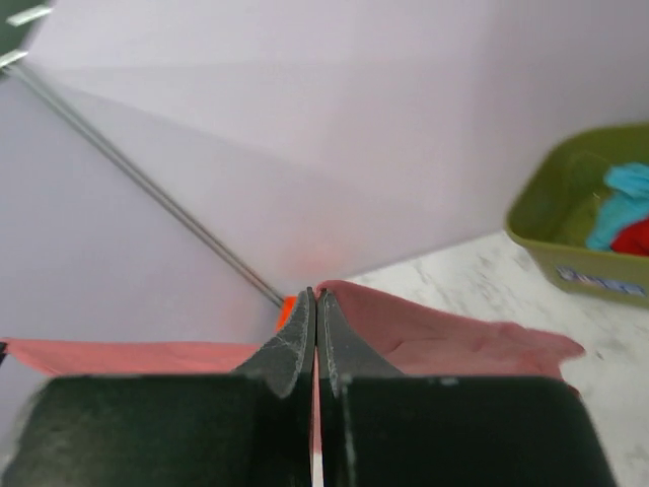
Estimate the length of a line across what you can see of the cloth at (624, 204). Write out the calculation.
Actual size ≈ 13.5 cm
Opposite edges: (614, 240), (636, 163)
Size in the image = √((636 - 614)² + (240 - 163)²) = 80 px
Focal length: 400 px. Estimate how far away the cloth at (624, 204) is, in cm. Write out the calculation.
Depth = focal length × actual size / size in the image = 400 × 13.5 / 80 = 67.5 cm
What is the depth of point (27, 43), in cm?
86.3
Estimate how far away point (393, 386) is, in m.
0.033
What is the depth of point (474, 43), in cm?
65.2
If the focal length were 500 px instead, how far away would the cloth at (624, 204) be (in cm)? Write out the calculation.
Depth = focal length × actual size / size in the image = 500 × 13.5 / 80 = 84.4 cm
